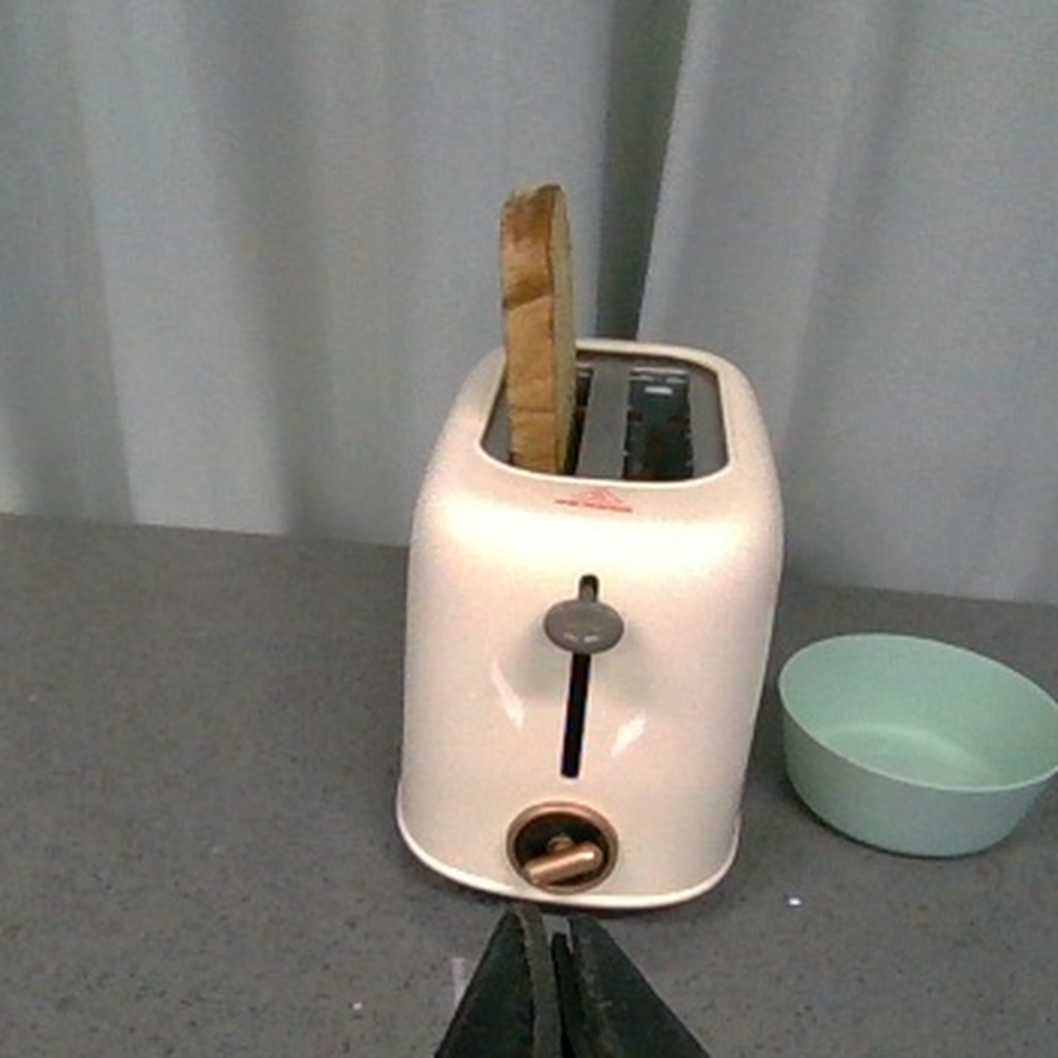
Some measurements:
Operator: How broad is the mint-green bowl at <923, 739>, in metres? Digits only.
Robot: 0.111
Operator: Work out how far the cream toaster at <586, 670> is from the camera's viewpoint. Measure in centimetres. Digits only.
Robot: 37.4
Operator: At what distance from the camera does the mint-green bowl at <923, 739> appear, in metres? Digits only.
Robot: 0.558
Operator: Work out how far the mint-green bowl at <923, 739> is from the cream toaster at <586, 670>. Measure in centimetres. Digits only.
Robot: 25.9
